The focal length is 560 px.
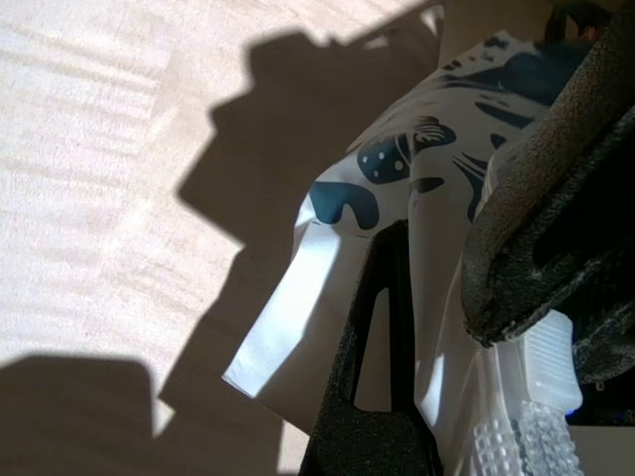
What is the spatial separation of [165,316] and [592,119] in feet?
0.565

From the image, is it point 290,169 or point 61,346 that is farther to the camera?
point 290,169

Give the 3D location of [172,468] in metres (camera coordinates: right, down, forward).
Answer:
(-0.048, 0.078, 0.192)

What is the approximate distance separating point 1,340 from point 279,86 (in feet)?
0.470

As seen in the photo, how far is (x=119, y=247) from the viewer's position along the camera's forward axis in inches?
8.06

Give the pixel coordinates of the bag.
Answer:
(416, 174)

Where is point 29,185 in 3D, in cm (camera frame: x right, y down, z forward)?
(-9.6, -1.7, 19.8)

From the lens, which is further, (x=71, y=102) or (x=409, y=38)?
(x=409, y=38)

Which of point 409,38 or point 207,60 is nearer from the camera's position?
point 207,60

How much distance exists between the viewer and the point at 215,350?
20.8 centimetres

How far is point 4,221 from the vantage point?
192 mm

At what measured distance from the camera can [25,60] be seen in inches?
8.22

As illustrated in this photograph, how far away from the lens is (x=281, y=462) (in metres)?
0.207

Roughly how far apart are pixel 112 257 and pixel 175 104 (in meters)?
0.066

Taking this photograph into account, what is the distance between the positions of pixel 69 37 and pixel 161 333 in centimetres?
11.4

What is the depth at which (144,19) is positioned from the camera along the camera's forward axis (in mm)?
231

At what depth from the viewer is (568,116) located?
0.208ft

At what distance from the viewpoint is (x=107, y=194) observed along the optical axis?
20.8cm
